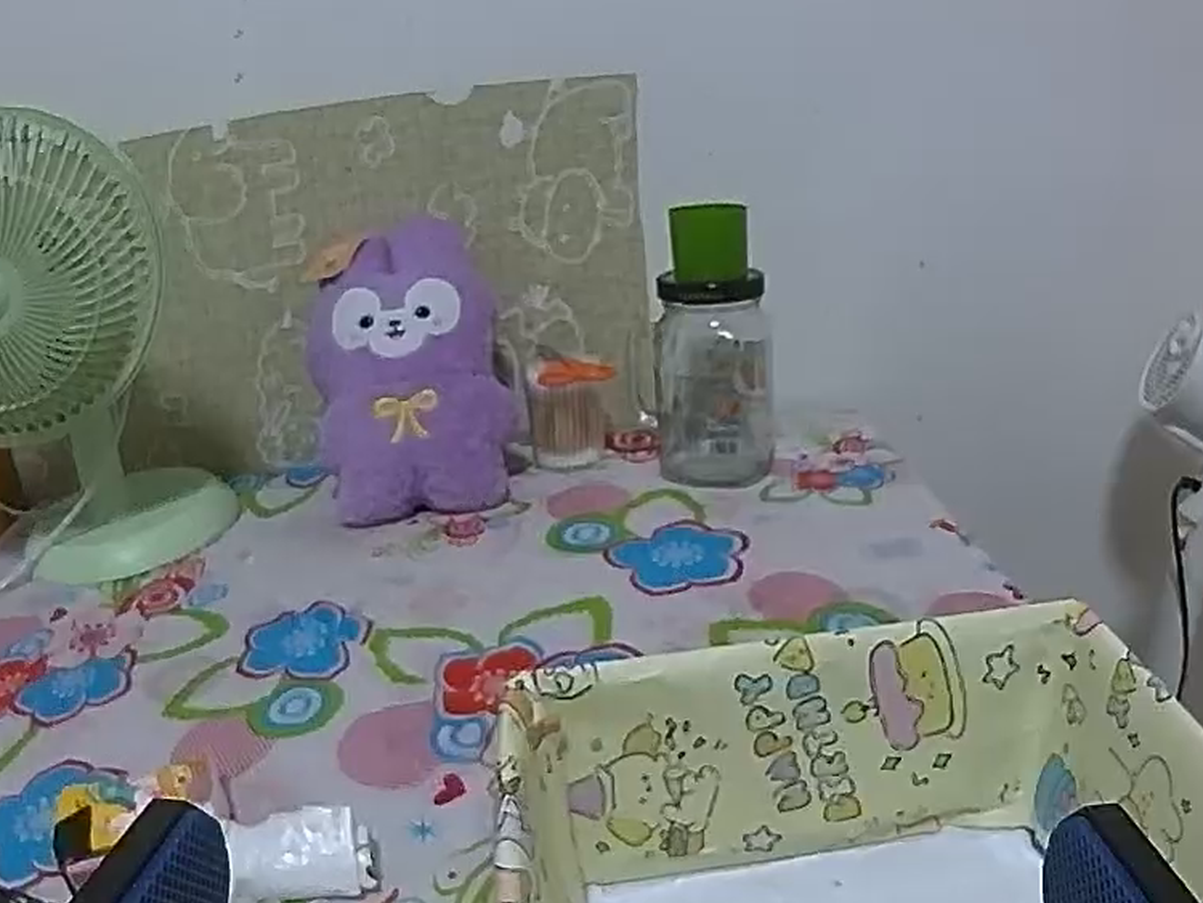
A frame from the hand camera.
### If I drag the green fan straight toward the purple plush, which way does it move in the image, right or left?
Right

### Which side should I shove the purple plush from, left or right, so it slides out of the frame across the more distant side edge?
Left

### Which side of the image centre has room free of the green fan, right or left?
Right

